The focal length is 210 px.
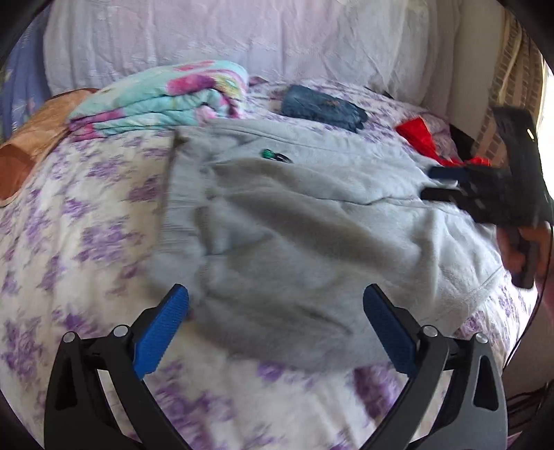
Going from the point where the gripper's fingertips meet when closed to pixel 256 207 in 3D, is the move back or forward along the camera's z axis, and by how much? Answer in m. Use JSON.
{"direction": "forward", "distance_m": 0.054}

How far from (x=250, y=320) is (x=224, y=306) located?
0.020 m

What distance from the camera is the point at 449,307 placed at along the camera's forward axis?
156 millimetres

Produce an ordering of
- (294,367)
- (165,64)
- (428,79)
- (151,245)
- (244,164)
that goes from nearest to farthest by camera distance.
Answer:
1. (294,367)
2. (151,245)
3. (244,164)
4. (165,64)
5. (428,79)

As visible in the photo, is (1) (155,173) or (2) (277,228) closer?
(2) (277,228)

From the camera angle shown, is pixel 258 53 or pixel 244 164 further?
pixel 258 53

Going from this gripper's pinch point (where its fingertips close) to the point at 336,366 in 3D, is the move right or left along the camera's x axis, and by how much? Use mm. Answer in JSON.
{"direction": "right", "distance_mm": 41}

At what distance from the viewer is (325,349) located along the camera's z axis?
0.391 ft

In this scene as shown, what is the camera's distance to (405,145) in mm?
614

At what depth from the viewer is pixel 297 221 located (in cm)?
18.1

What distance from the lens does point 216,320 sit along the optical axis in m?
0.127

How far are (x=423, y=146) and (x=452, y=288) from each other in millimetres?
666

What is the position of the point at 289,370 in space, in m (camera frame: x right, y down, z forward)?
(0.009, 0.090, 0.112)

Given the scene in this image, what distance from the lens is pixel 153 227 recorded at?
0.185 m

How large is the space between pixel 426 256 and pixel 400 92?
89.5 centimetres

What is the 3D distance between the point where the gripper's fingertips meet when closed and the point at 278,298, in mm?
16

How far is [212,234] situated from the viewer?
16.1cm

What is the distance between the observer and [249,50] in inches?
22.48

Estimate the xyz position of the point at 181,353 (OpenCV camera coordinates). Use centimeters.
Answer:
(-6.0, 8.1, 10.9)

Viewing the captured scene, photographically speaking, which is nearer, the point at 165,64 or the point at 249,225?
the point at 249,225

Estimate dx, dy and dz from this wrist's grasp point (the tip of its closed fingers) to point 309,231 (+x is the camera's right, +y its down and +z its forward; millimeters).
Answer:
(29, -31, 49)

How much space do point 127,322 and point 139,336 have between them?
81 mm

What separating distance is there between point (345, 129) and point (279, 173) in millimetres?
436

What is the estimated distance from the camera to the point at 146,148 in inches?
11.59

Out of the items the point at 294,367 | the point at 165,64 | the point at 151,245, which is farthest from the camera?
the point at 165,64

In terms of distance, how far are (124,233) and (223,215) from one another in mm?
108

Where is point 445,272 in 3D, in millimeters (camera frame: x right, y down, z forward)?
(209, 56, 196)
